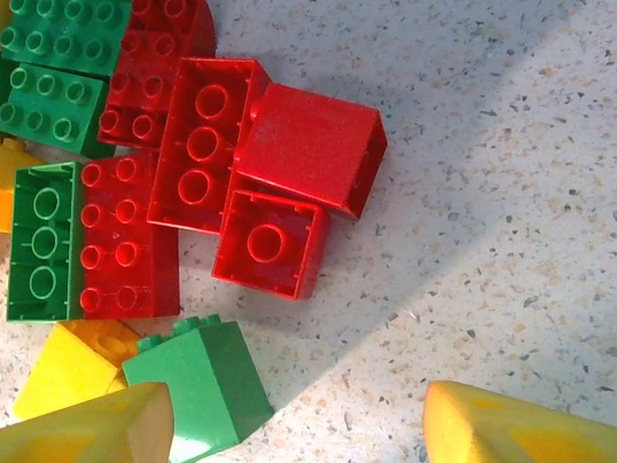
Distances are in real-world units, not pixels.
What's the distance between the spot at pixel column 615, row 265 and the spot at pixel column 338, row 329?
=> Around 9.1cm.
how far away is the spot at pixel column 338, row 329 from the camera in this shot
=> The camera is 16.2cm from the spot at pixel column 338, row 329.
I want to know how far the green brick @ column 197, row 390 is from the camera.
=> Looks like 13.9cm.
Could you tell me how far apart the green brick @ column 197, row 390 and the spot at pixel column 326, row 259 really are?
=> Close to 6.4cm.
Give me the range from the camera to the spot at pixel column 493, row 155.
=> It's about 15.7cm away.
